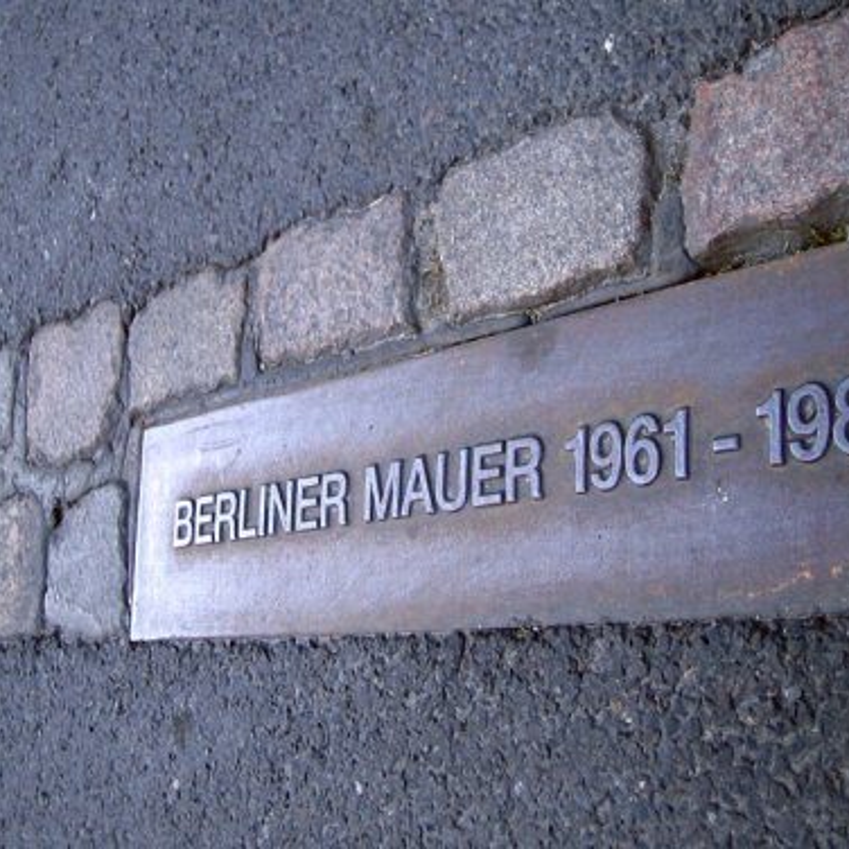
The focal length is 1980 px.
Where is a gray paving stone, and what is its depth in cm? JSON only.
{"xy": [540, 217], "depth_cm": 116.7}
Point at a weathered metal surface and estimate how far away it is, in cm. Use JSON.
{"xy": [701, 506], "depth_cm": 104.1}
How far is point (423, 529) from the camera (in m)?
1.172
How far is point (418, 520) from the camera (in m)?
1.177
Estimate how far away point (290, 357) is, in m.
1.321
